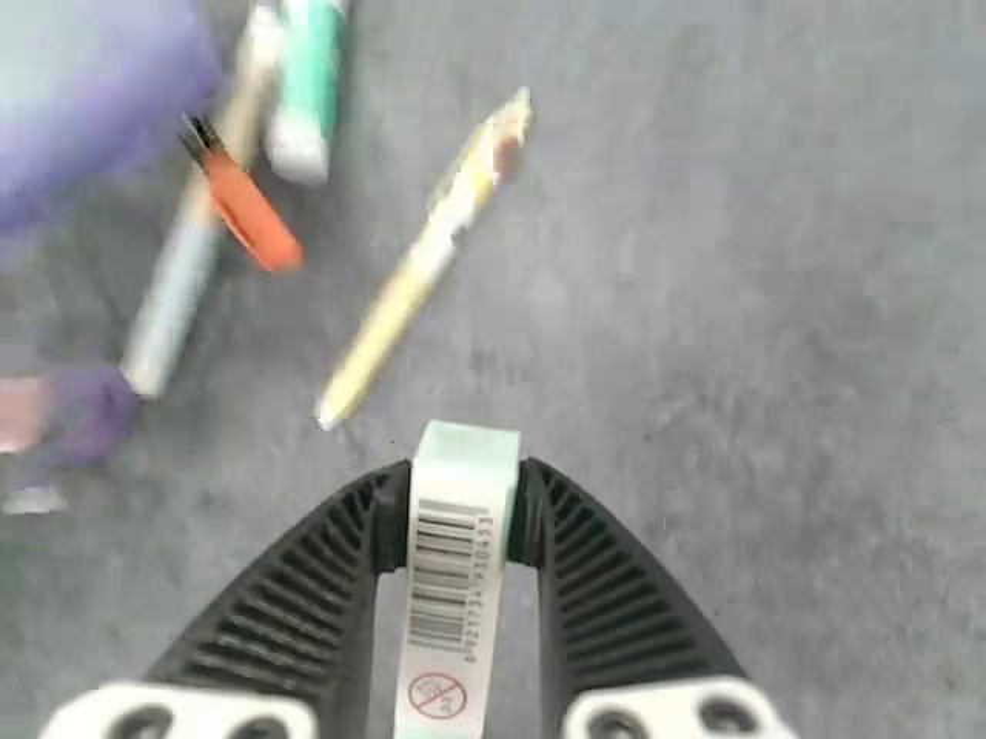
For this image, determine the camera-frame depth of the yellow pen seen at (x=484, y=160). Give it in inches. 10.9 inches
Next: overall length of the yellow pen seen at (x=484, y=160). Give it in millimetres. 156 millimetres
